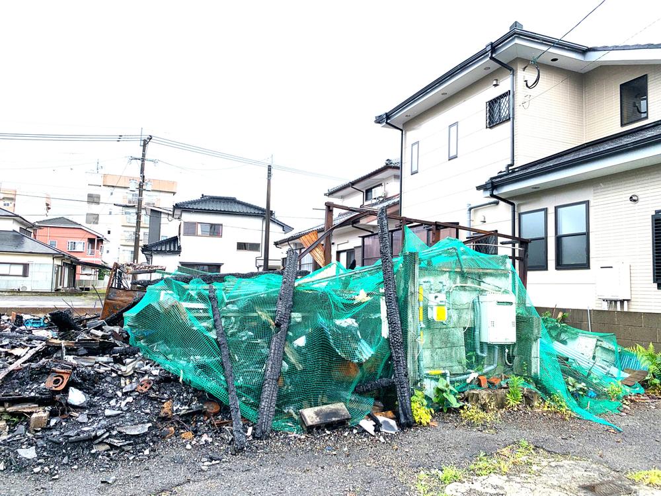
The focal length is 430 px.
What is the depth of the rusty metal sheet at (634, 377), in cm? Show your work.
Opposite edges: (624, 371), (647, 371)
Physical size ≈ 32.5 cm
Size in the image = 647 - 624 = 23 px
Distance from the camera = focal length · physical size / size in the image = 430 · 32.5 / 23 = 607.6 cm
